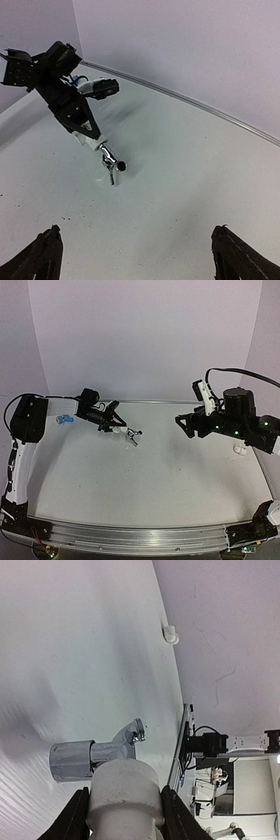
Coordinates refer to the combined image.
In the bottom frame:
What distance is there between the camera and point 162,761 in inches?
19.14

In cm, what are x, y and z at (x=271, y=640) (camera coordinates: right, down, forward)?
(46.9, -20.8, 58.2)

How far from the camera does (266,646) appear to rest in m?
0.601

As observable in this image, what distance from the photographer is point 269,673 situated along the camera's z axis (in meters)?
0.651

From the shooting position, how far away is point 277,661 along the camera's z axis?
0.615 metres

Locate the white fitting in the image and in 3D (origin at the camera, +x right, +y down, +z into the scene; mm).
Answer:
(123, 787), at (-7, 38, 81)

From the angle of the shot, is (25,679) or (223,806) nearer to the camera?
(25,679)

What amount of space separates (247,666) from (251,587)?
292 millimetres

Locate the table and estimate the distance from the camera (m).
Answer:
[33,647], 0.145 m

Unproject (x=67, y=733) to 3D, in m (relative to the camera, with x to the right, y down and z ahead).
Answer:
(-0.070, 0.033, 0.181)

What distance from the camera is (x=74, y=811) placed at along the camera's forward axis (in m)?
0.070

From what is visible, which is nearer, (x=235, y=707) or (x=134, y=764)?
(x=134, y=764)

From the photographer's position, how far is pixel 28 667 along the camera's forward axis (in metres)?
0.140

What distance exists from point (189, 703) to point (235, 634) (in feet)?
1.129

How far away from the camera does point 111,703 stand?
10.43 inches

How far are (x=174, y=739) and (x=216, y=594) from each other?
491 mm

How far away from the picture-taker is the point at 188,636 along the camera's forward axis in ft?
2.187

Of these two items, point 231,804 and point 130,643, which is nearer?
point 130,643

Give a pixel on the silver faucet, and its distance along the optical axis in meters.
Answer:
(71, 761), 0.134 meters

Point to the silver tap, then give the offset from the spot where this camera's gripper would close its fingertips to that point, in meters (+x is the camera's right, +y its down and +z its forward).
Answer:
(98,755), offset (-0.022, -0.012, 0.036)

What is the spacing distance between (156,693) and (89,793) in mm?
375
